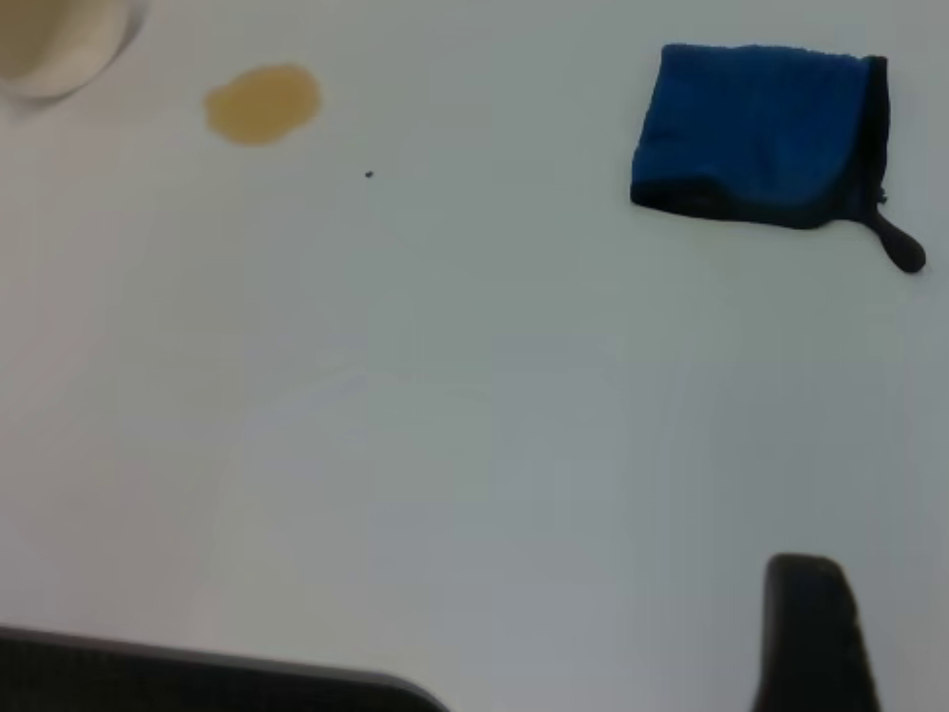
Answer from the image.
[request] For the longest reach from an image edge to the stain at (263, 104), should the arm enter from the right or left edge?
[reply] right
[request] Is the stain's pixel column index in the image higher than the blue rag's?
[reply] no
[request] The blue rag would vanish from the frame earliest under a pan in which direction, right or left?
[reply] left
